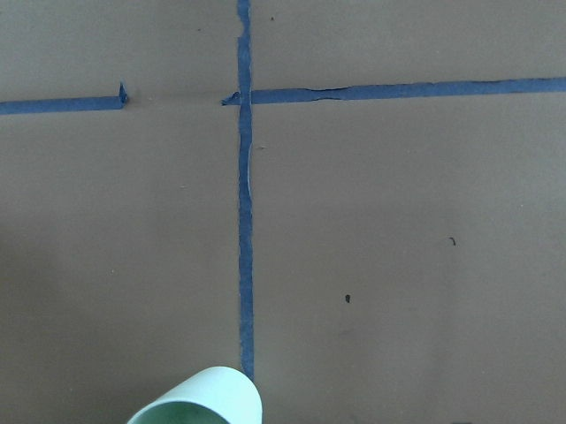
Give me the range from the camera to pixel [118, 230]. Measure in inches. Leave out the unit. -> 12.0
Find the distance between pixel [278, 341] and the camera. Measure in inches. Leave out the unit. -> 11.5
Estimate the distance from the camera to pixel [399, 159]. Measure in inches. Leave out the unit. -> 11.4
How much distance separates the camera from pixel [127, 305] (inches)? Leave out the unit. -> 11.9
At what distance from the camera does pixel [537, 112] appear (inches)? Leave out the unit. -> 11.2
